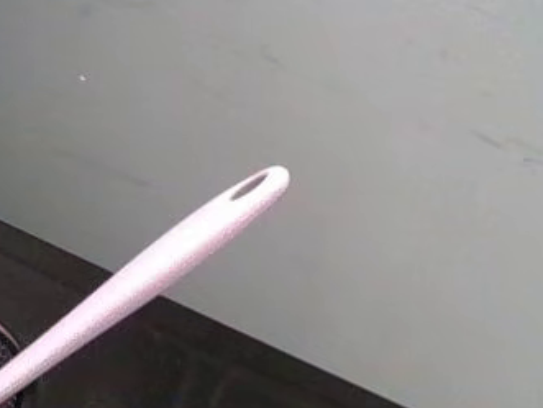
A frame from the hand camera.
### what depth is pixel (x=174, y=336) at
0.396 m

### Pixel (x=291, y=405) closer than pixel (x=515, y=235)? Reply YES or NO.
YES

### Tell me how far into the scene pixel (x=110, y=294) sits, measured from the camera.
0.169 m

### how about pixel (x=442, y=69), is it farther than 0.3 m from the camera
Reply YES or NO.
YES

